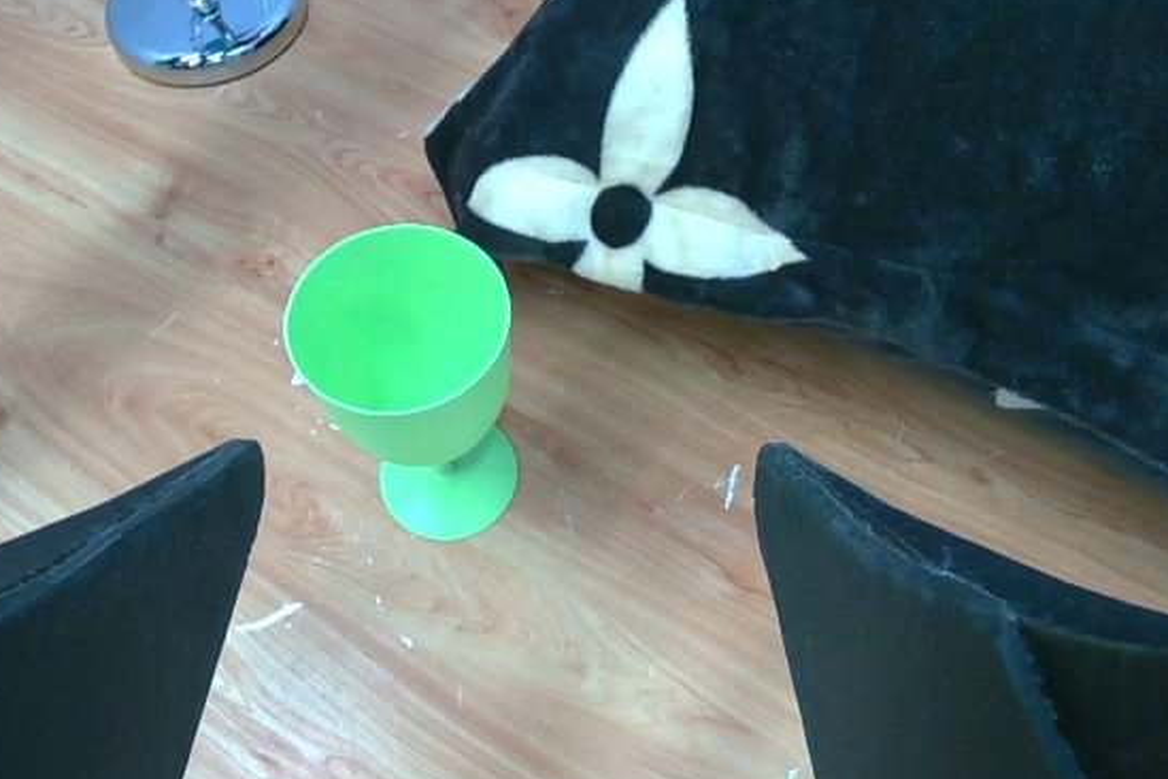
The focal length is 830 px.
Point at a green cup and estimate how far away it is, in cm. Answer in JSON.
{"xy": [398, 320], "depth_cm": 35.4}
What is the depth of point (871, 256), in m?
0.344
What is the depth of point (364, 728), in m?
0.391
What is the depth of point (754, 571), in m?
0.425
